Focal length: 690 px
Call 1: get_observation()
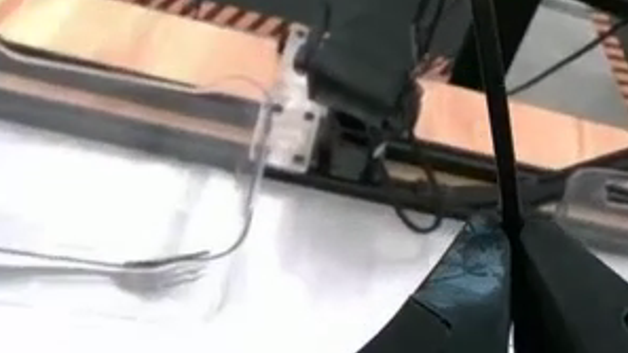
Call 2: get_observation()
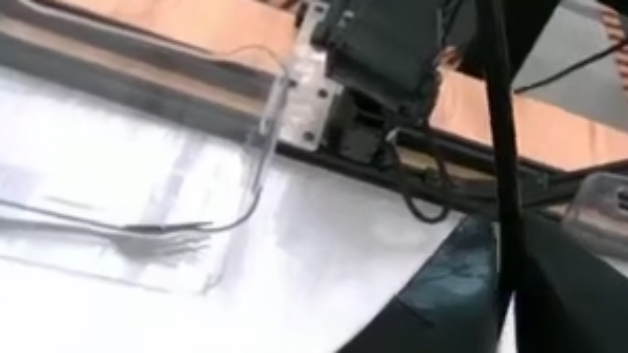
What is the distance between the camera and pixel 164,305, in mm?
513 mm.
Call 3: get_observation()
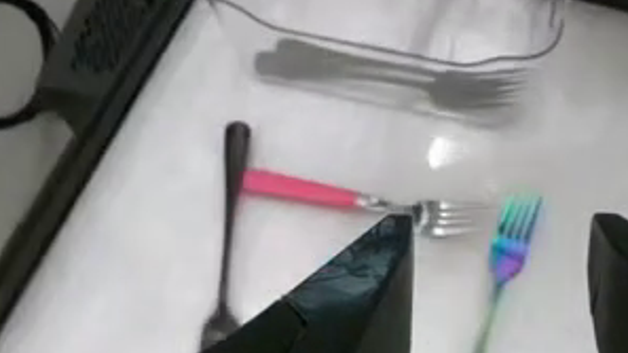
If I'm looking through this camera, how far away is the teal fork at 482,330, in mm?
453 mm.
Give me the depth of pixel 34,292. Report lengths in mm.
503 mm.
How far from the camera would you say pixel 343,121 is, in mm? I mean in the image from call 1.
596 mm.
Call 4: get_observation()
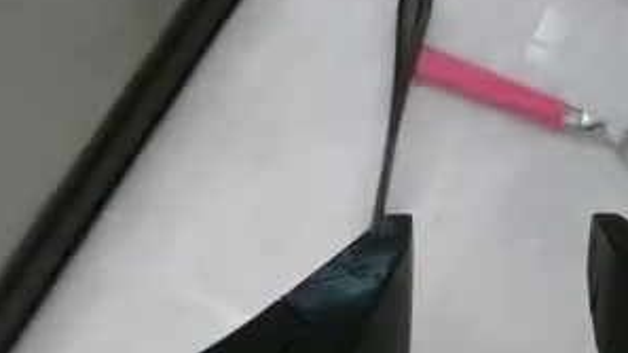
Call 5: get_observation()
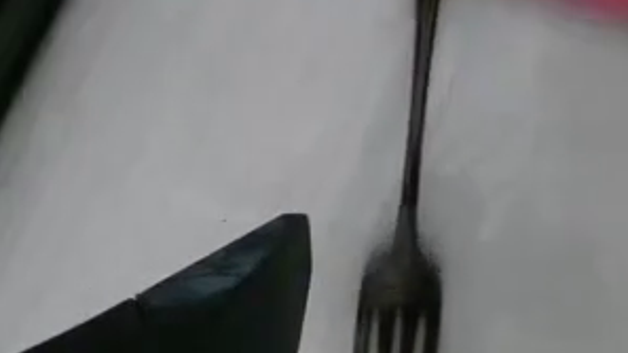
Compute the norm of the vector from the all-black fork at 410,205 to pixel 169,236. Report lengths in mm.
76 mm.
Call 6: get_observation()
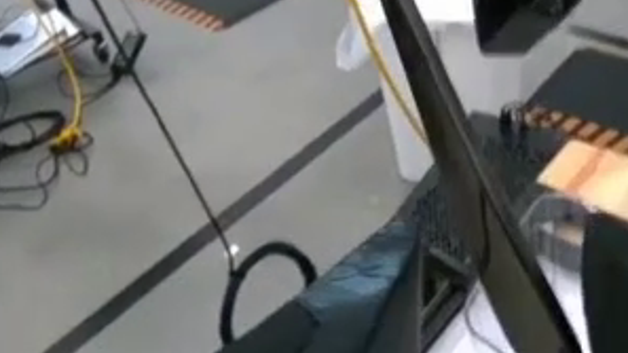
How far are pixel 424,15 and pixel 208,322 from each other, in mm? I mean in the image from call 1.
285 mm.
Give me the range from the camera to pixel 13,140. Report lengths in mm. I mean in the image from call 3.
1569 mm.
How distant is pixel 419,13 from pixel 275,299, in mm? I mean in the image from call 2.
241 mm.
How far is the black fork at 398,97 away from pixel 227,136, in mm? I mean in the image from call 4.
95 mm.
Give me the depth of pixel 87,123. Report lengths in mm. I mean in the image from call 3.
545 mm.
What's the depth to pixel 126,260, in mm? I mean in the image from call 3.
506 mm.
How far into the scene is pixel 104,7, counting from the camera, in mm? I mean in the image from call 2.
669 mm.
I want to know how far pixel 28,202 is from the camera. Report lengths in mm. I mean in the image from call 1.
579 mm.
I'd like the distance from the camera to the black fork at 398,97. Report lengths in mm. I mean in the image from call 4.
366 mm.
